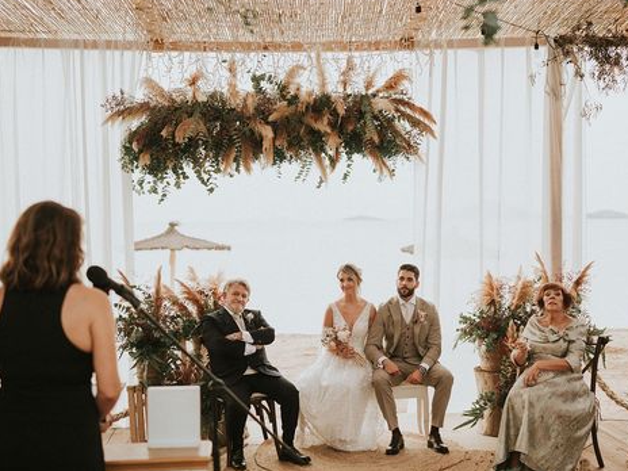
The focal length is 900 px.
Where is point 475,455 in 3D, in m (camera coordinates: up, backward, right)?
(-1.51, -6.09, 1.11)

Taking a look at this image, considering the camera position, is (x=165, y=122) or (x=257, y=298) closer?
(x=165, y=122)

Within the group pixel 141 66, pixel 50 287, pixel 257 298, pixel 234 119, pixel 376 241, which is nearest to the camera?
pixel 50 287

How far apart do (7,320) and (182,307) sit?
11.8 ft

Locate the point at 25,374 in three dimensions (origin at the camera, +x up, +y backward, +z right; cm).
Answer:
(-41, -266, -85)

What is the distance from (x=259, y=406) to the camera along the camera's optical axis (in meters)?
6.06

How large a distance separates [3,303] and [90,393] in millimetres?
375

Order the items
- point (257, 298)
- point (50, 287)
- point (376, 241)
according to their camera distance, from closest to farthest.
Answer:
1. point (50, 287)
2. point (257, 298)
3. point (376, 241)

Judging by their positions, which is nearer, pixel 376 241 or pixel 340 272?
pixel 340 272

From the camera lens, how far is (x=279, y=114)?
5667mm

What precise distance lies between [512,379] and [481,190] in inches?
61.4

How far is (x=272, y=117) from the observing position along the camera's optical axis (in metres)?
5.65

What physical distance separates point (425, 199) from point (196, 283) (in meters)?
2.00

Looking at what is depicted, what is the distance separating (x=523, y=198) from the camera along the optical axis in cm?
718

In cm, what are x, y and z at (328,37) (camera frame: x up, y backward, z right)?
(151, -689, 11)

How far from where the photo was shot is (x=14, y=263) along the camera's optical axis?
2676mm

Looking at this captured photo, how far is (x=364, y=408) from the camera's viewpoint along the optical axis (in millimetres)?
6280

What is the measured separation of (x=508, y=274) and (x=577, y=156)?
3.59ft

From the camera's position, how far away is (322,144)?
5.83m

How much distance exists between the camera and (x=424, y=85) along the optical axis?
7113 millimetres

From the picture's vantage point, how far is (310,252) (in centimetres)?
2888

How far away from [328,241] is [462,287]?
24996mm

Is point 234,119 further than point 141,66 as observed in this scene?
No
